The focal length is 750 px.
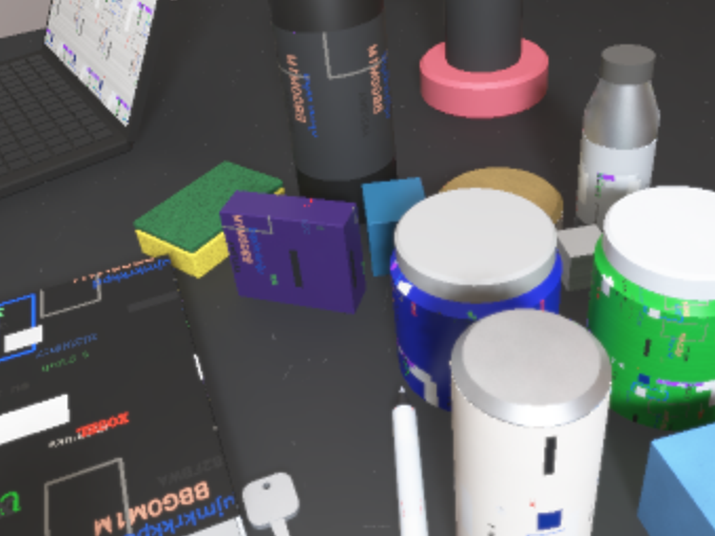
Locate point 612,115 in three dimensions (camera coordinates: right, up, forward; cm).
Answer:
(15.3, 9.2, 44.9)

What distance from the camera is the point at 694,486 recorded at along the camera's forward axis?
0.307 meters

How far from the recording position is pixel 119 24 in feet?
2.261

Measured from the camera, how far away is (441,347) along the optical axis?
378 millimetres

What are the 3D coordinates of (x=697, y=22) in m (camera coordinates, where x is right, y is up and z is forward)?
(0.357, 0.259, 0.780)

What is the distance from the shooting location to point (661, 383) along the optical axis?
36.7 cm

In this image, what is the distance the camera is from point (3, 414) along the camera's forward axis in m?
0.410

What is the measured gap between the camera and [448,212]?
395 millimetres

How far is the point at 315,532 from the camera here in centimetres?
36.6

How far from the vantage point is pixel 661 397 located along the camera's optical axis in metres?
0.373

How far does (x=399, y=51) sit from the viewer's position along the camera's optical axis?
794mm

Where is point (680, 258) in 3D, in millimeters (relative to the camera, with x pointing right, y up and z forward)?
(143, 5, 337)
